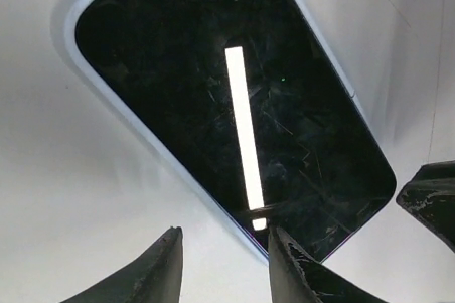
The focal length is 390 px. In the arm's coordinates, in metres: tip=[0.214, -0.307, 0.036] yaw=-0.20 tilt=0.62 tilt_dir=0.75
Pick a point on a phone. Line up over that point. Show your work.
Phone: pixel (199, 42)
Where the gripper would land: (198, 209)
Offset right in the image ≈ -0.001 m
Offset up in the image ≈ 0.069 m
Image right, in the arm's axes = (cos(yaw), sin(yaw)) = (cos(-0.20), sin(-0.20)) = (0.980, -0.199)
Image up, in the arm's axes = (-sin(yaw), cos(yaw)) = (0.199, 0.980)
Move = offset right × image right + offset up × image up = -0.001 × (0.980, -0.199) + 0.069 × (0.199, 0.980) = (0.013, 0.068) m
Goal = tip + move = (0.214, -0.307) + (0.013, 0.068) = (0.227, -0.239) m
Length of the move = √(0.013² + 0.068²) = 0.069 m
Lined up to begin with (within 0.02 m)? 0.069 ≥ 0.02, so no
